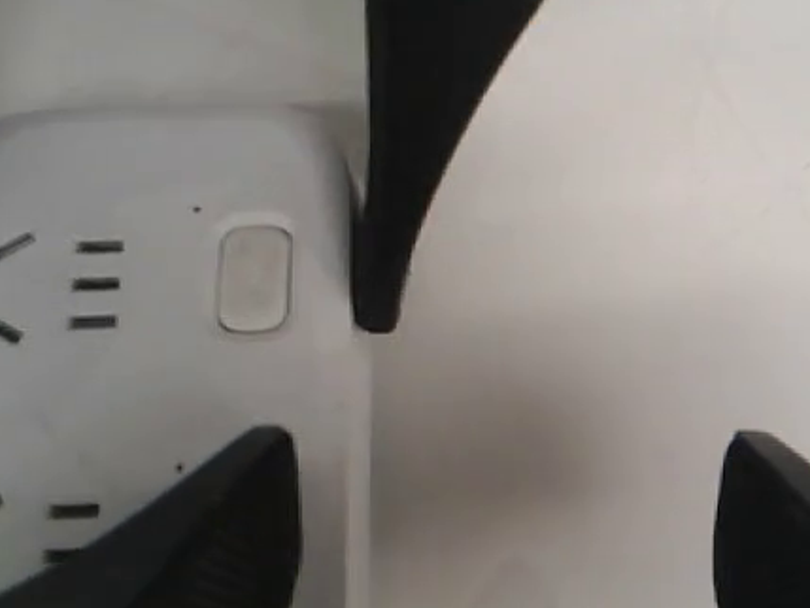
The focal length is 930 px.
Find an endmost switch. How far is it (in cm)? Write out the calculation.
Pixel: (257, 252)
Edges: (254, 227), (254, 333)
Apparent span = 333 - 227 = 106 px
Actual span ≈ 1.8 cm
Distance = focal length × actual span / apparent span = 930 × 1.8 / 106 = 15.8 cm
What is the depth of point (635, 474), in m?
0.172
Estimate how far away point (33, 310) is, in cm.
15.2
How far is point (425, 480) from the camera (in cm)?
17.1
